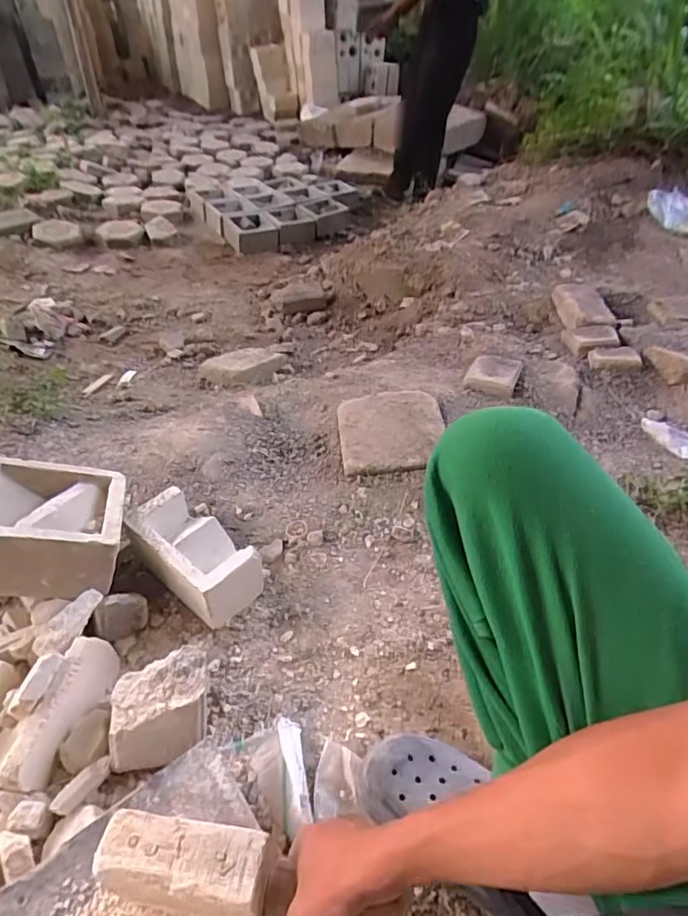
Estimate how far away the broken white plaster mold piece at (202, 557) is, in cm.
79.5
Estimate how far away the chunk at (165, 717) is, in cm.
62.1
